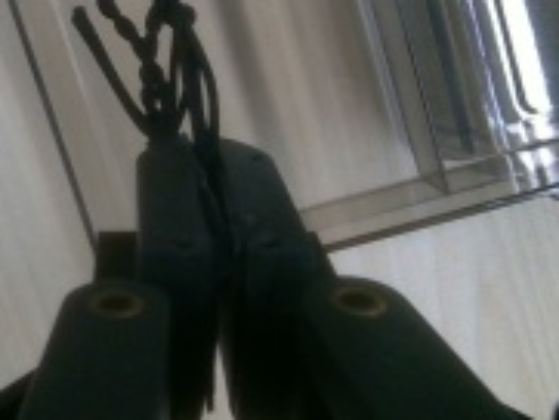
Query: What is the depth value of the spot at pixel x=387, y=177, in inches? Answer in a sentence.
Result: In this image, the depth of the spot at pixel x=387, y=177 is roughly 8.8 inches.
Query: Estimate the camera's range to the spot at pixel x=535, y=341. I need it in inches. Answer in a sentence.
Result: From where the picture was taken, the spot at pixel x=535, y=341 is about 9.8 inches away.
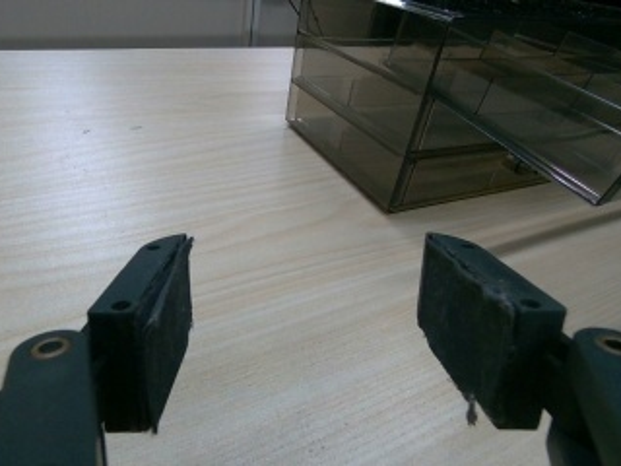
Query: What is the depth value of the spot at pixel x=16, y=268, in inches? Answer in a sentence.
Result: In this image, the depth of the spot at pixel x=16, y=268 is roughly 6.5 inches.
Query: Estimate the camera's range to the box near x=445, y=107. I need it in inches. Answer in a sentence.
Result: From where the picture was taken, the box near x=445, y=107 is about 8.4 inches away.
